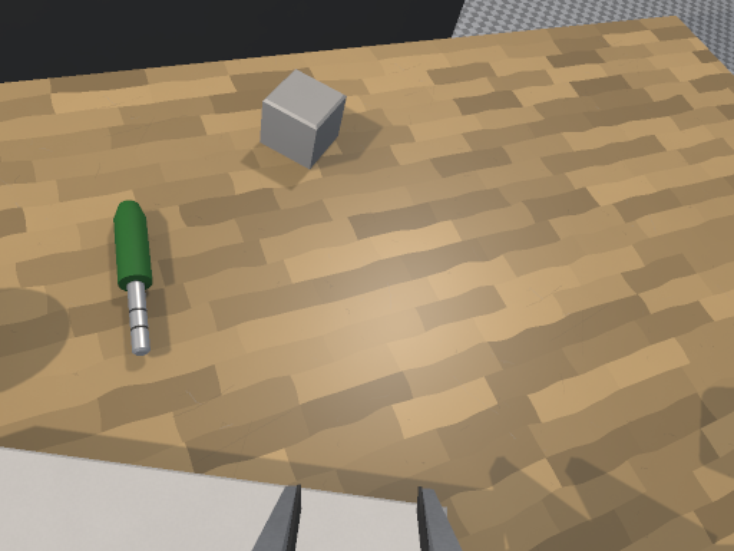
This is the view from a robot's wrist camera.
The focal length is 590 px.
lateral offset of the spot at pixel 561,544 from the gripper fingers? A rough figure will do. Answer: Right: 7cm.
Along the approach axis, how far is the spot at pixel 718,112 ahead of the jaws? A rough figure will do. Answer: 30cm.
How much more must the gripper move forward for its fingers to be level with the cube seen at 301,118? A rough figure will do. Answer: 18cm.
